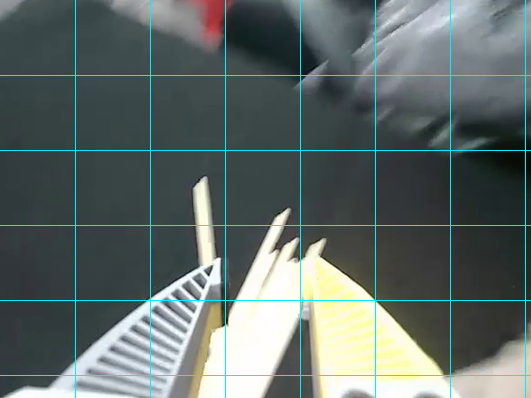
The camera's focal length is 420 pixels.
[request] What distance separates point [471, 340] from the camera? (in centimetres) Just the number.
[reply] 32.2
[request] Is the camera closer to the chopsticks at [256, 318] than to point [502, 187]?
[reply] Yes.
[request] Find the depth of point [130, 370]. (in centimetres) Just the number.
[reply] 8.3
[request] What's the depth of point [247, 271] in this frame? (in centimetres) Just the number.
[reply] 32.1
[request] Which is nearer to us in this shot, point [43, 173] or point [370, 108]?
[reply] point [43, 173]
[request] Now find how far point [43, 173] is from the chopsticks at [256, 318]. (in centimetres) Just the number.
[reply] 20.3
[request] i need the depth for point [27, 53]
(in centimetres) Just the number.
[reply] 39.1
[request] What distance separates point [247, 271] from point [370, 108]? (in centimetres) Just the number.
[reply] 20.9
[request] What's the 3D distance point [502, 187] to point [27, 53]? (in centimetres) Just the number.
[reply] 45.4
